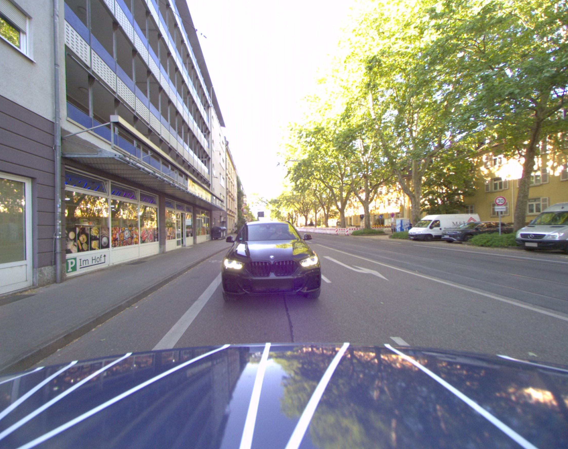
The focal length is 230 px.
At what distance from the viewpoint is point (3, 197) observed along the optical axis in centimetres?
429

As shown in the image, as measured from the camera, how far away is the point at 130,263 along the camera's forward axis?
8753 mm

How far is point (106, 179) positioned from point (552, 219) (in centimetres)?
2134

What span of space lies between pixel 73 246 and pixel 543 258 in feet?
61.6

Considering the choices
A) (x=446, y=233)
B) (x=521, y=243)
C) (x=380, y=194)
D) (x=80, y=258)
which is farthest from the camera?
(x=380, y=194)

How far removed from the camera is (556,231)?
12.0m

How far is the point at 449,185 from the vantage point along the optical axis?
102 feet

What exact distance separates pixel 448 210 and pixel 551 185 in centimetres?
872

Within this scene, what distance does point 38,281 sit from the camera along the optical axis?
190 inches

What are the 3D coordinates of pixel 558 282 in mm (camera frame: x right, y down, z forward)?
(7077, 1518, 6527)

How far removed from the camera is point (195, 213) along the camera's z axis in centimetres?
1781

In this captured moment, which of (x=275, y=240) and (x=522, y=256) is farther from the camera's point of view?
(x=522, y=256)

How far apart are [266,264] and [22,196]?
5.53 metres

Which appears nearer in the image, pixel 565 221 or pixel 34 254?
pixel 34 254

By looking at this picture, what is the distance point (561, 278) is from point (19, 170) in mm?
13790

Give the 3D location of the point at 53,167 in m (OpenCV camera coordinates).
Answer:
(-5.53, -1.36, 5.15)

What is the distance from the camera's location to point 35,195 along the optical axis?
4.77 meters

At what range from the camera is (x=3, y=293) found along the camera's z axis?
4208 mm

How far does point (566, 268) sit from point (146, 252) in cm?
1602

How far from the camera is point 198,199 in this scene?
538 inches

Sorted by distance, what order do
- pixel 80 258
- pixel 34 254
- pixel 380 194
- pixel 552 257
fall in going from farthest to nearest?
pixel 380 194, pixel 552 257, pixel 80 258, pixel 34 254

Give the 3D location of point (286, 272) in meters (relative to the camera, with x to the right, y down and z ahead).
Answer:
(0.02, 0.89, 4.27)

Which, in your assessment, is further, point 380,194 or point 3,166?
point 380,194
